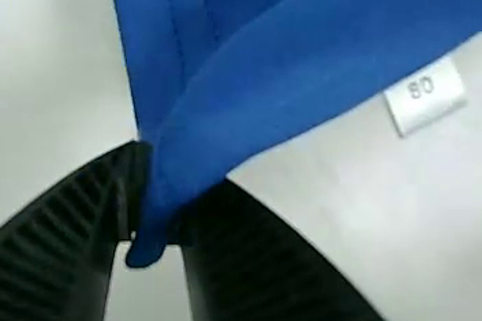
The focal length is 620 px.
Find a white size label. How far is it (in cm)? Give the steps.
Pixel: (426, 93)
Edge pixels: (391, 115), (460, 77)
Size in pixels = √((460 - 391)² + (115 - 77)²) = 79 px
Actual size ≈ 2.1 cm
Depth = focal length × actual size / size in pixels = 620 × 2.1 / 79 = 16.5 cm
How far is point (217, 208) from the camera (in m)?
0.115
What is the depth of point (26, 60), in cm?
19.4
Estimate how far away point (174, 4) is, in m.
0.166
